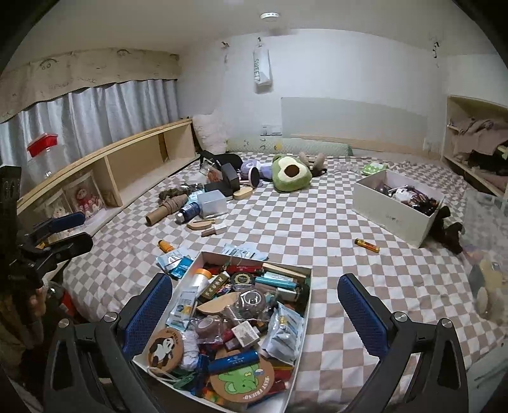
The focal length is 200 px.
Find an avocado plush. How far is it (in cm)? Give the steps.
Pixel: (291, 175)
Endpoints: (272, 173), (310, 173)
Size in the image = 310 − 272 = 38 px
Actual size ≈ 16.6 cm
Distance from the camera = focal length × actual size / size in the image = 200 × 16.6 / 38 = 87.4 cm
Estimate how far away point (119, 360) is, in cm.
4.1
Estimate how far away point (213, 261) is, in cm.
47.3
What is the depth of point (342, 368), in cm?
23.5
